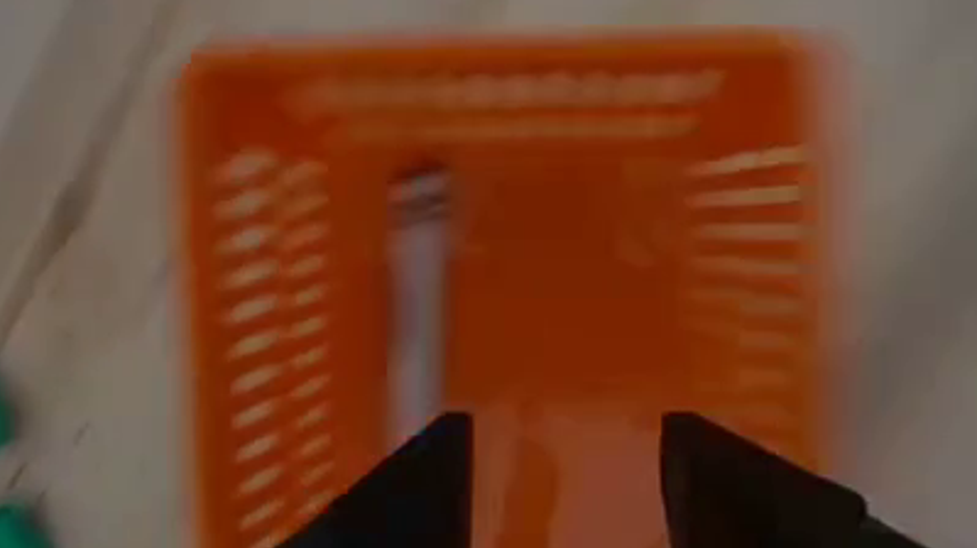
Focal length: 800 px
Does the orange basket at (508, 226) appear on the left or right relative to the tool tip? left
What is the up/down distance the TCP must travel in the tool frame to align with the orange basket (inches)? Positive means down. -0.4
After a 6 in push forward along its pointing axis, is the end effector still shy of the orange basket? No
